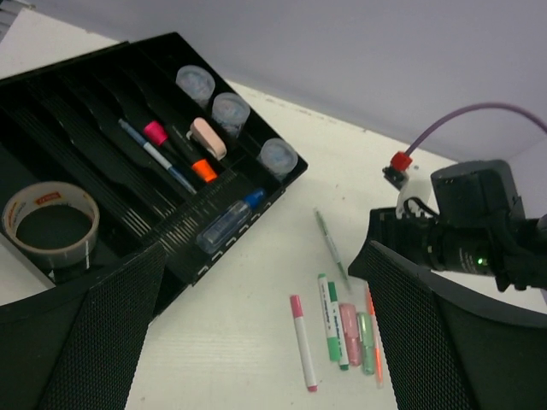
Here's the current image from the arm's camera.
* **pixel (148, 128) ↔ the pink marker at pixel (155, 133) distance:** 0.013 meters.
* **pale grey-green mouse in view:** N.
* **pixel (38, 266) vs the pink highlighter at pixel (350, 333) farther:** The pink highlighter at pixel (350, 333).
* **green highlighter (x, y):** (366, 342)
